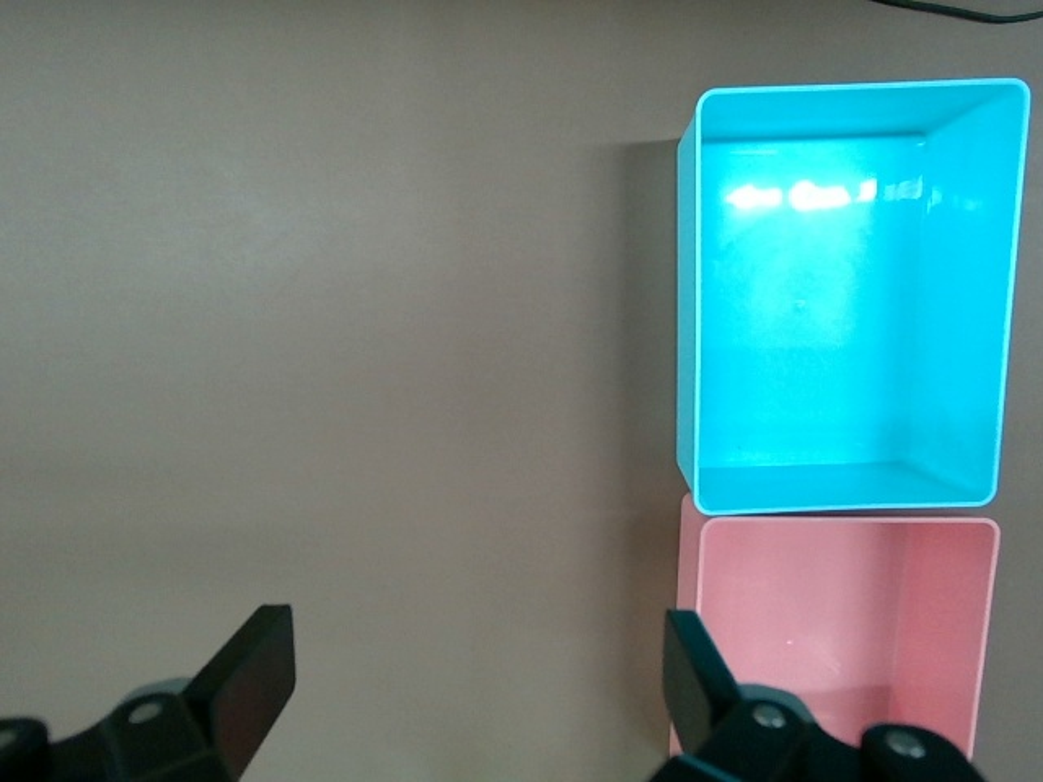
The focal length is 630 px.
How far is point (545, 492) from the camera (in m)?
0.597
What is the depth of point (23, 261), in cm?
56.8
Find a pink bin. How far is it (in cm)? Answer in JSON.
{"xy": [856, 615], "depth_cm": 61.1}
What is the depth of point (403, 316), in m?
0.573
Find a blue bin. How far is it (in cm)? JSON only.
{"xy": [849, 212], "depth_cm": 55.6}
